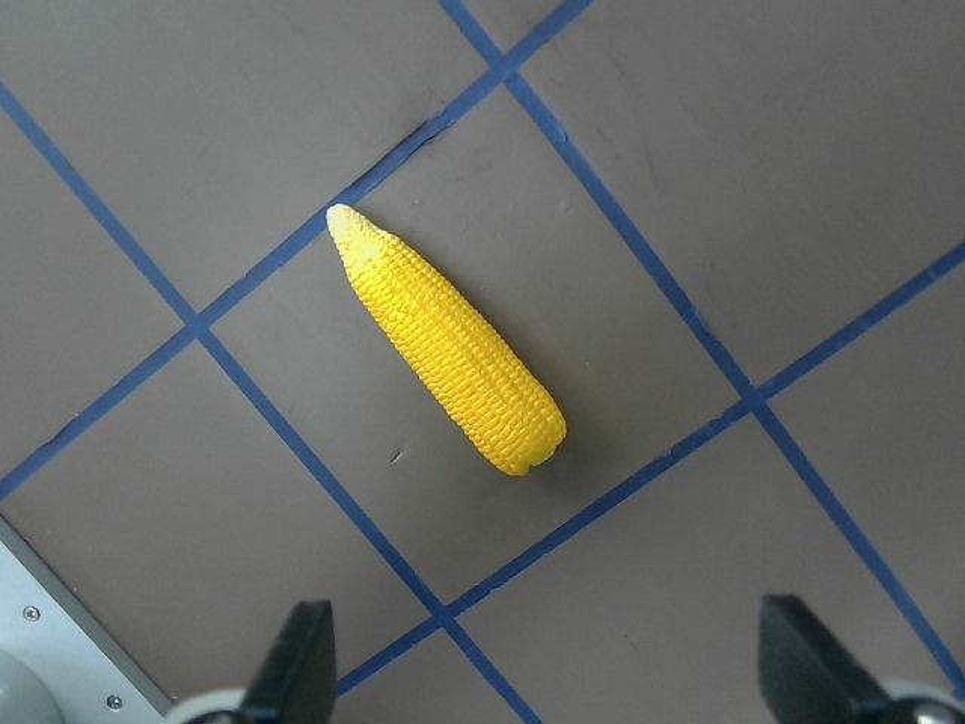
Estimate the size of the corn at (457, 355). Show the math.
True size ≈ 18.3 cm
Endpoints: (331, 207), (545, 458)
Size in the image = √((545 - 331)² + (458 - 207)²) = 330 px
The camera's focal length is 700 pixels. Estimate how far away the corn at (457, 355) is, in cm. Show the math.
Distance = focal length × true size / size in the image = 700 × 18.3 / 330 = 38.8 cm
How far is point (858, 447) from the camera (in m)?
0.418
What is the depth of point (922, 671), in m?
0.442
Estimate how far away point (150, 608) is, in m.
0.463
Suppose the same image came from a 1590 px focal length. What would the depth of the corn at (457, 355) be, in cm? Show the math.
Distance = focal length × true size / size in the image = 1590 × 18.3 / 330 = 88.2 cm
